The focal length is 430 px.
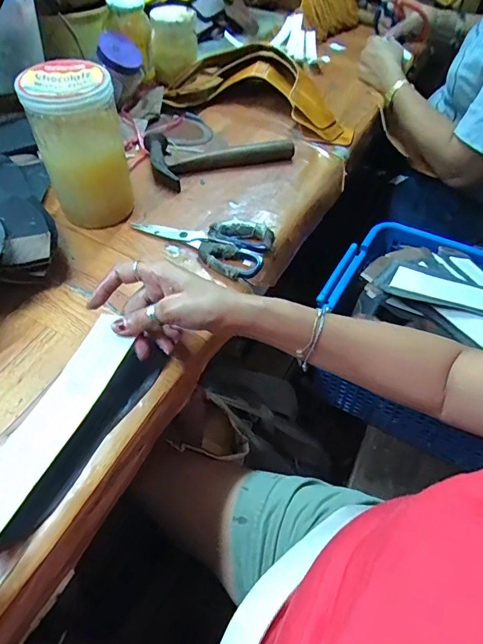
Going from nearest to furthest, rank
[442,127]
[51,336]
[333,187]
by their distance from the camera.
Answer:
[51,336] → [333,187] → [442,127]

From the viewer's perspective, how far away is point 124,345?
40.5cm

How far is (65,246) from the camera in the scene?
543 mm

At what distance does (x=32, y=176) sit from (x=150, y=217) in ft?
0.542

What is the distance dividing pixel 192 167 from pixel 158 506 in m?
0.484

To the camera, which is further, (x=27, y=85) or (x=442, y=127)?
(x=442, y=127)

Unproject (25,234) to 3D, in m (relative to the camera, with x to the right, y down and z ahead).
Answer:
(-0.240, -0.097, 0.483)

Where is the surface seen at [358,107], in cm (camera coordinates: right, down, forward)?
(22.4, -40.9, 83.0)

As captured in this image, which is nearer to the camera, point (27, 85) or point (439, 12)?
point (27, 85)

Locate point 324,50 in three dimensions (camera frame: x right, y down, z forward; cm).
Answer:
(18.6, -61.0, 97.5)

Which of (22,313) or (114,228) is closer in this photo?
(22,313)

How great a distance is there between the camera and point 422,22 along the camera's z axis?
2.891 feet

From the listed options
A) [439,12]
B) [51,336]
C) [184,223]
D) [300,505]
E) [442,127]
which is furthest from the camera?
[439,12]

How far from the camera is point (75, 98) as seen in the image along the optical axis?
1.459 feet

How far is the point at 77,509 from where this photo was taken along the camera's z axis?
36.0cm

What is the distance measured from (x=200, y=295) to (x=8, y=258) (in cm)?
22.9

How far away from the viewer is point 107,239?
550 mm

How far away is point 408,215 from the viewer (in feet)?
3.150

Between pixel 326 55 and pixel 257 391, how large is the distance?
29.13 inches

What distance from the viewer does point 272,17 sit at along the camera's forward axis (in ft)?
3.238

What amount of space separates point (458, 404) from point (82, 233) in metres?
0.469

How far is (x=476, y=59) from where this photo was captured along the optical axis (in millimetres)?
687

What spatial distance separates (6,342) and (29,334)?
0.023 m
